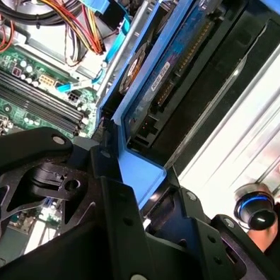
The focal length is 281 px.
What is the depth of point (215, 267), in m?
0.081
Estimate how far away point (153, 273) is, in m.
0.068
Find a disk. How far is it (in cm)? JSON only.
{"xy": [172, 74], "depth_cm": 12.6}
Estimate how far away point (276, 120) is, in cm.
42.5
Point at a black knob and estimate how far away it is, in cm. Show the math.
Pixel: (255, 208)
Edges: (250, 183), (257, 230)
Size in the image = √((257 − 250)² + (230 − 183)²) = 48 px
True size ≈ 7.8 cm
Distance = focal length × true size ÷ size in the image = 281 × 7.8 ÷ 48 = 45.7 cm
